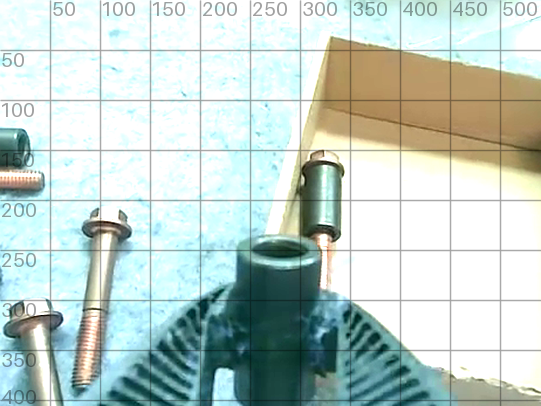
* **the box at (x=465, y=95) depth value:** 10.4 inches
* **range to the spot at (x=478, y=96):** 10.4 inches
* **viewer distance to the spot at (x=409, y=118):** 11.2 inches
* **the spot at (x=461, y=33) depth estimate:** 13.3 inches
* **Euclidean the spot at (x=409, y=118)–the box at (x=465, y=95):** 1.3 inches
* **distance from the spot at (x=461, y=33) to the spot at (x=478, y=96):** 3.7 inches
